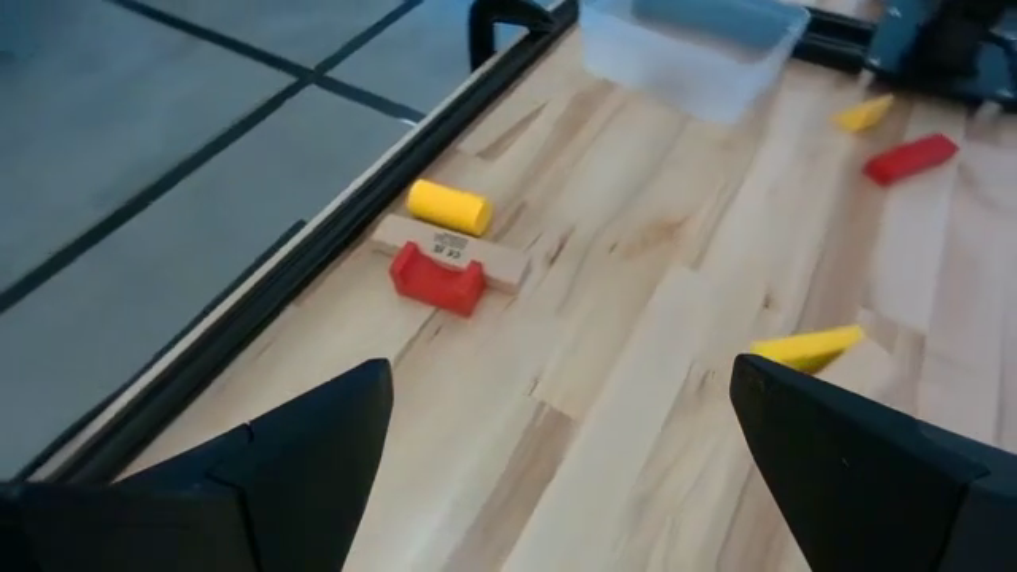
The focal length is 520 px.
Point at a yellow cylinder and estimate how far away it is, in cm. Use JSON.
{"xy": [447, 207], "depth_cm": 40.3}
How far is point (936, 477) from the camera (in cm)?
6.0
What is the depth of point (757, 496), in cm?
29.5
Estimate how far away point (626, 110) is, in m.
0.50
